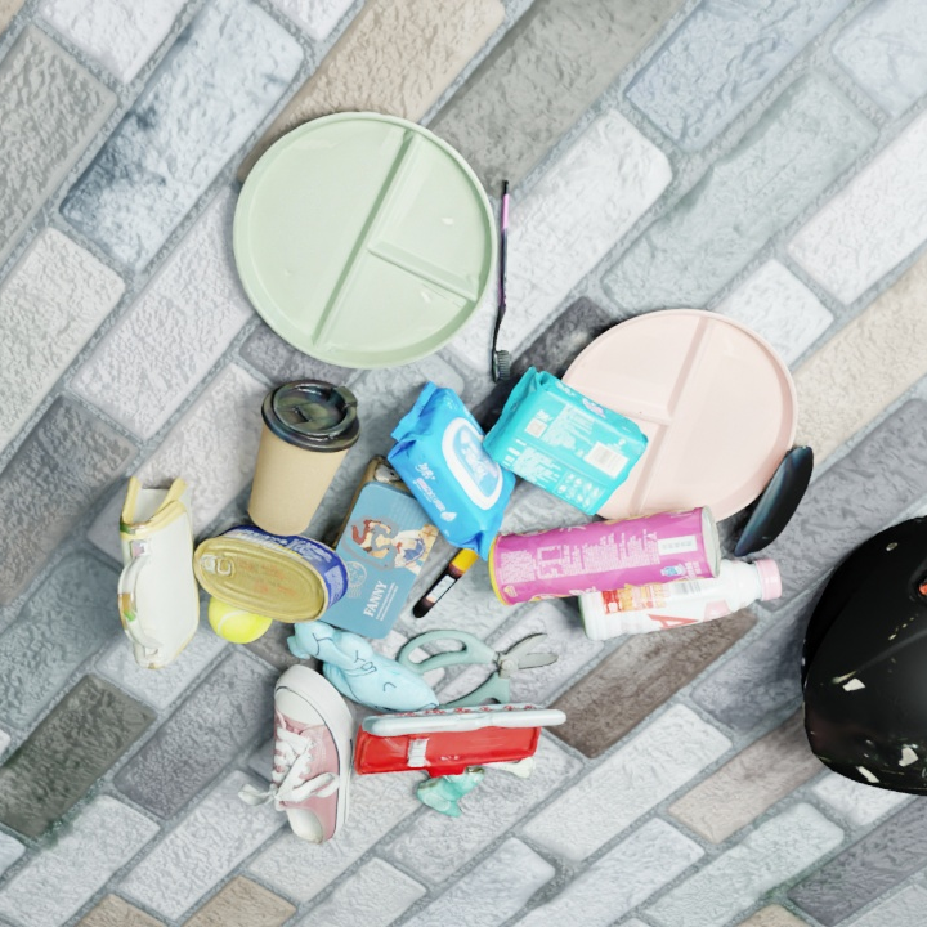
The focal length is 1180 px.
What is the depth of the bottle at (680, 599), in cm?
117.7
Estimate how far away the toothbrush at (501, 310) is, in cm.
105.5
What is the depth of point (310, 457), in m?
1.058
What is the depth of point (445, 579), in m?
1.194
